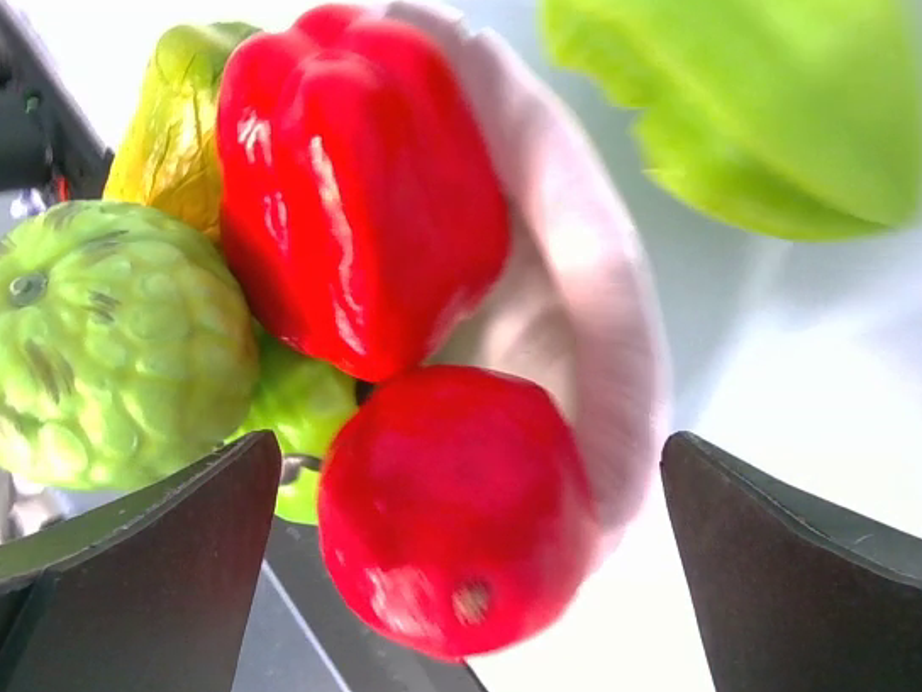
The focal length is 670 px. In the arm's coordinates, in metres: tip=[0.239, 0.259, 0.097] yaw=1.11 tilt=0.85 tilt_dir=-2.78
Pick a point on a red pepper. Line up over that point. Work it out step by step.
Red pepper: pixel (363, 229)
Going straight down, the gripper lands at: (476, 440)
Gap right in the picture ≈ -0.027 m
Gap up in the picture ≈ 0.046 m
Picture right, in the arm's axes = (cos(yaw), sin(yaw)) = (cos(1.11), sin(1.11)) = (0.445, 0.896)
Picture up, in the arm's axes = (-sin(yaw), cos(yaw)) = (-0.896, 0.445)
Move = gap right · picture right + gap up · picture up = -0.027 · (0.445, 0.896) + 0.046 · (-0.896, 0.445) = (-0.053, -0.004) m
New position = tip + move = (0.239, 0.259) + (-0.053, -0.004) = (0.186, 0.255) m
Length of the move = √((-0.053)² + (-0.004)²) = 0.053 m
Lined up before the move (within 0.02 m)? 0.053 ≥ 0.02, so no
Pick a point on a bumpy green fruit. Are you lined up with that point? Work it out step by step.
Bumpy green fruit: pixel (97, 351)
Going straight down, the gripper lands at: (476, 440)
Gap right in the picture ≈ -0.065 m
Gap up in the picture ≈ 0.021 m
Picture right, in the arm's axes = (cos(yaw), sin(yaw)) = (cos(1.11), sin(1.11)) = (0.445, 0.896)
Picture up, in the arm's axes = (-sin(yaw), cos(yaw)) = (-0.896, 0.445)
Move = gap right · picture right + gap up · picture up = -0.065 · (0.445, 0.896) + 0.021 · (-0.896, 0.445) = (-0.048, -0.049) m
New position = tip + move = (0.239, 0.259) + (-0.048, -0.049) = (0.191, 0.210) m
Length of the move = √((-0.048)² + (-0.049)²) = 0.069 m
Lined up (within 0.02 m)? 0.069 ≥ 0.02, so no
